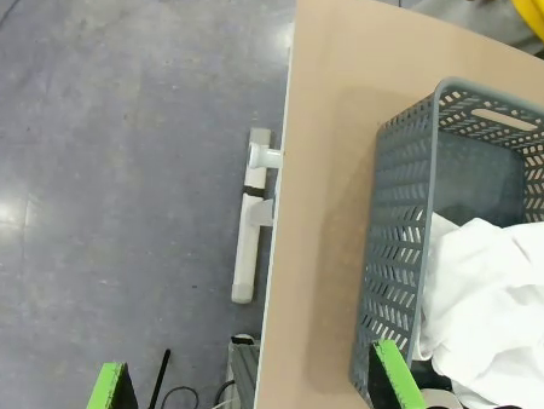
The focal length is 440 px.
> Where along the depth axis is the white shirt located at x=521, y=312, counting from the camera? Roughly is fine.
about 0.33 meters
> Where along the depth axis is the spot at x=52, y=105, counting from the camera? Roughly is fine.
about 1.20 meters
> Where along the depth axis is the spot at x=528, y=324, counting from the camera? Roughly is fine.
about 0.33 meters
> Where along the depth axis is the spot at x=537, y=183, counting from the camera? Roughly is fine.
about 0.44 meters
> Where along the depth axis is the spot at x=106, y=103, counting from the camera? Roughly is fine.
about 1.23 meters
